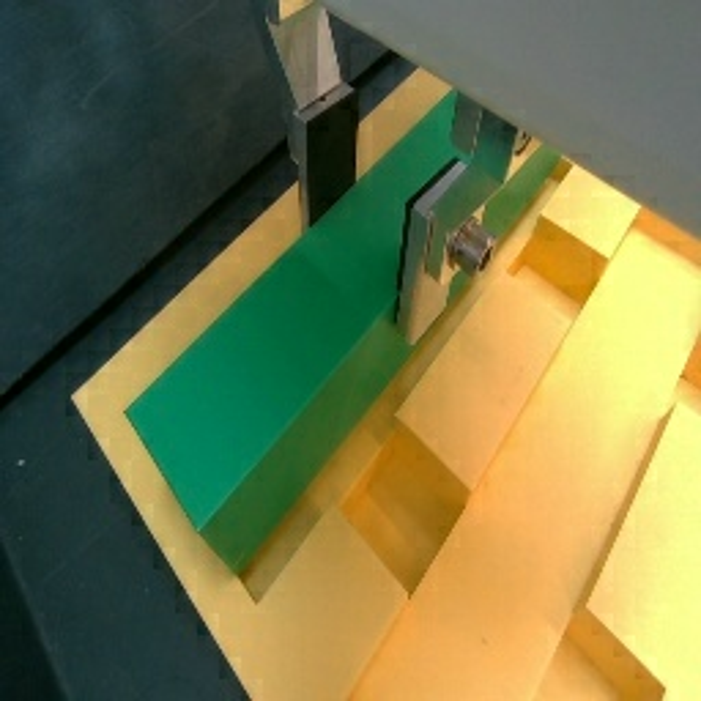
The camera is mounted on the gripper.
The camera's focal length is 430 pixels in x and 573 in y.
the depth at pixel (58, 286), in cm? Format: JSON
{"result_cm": 23.7}

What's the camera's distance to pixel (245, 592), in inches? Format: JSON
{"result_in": 5.2}

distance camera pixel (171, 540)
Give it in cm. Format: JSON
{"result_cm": 14.1}

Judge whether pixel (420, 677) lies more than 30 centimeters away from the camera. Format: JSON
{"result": false}

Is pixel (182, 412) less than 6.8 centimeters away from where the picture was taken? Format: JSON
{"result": false}

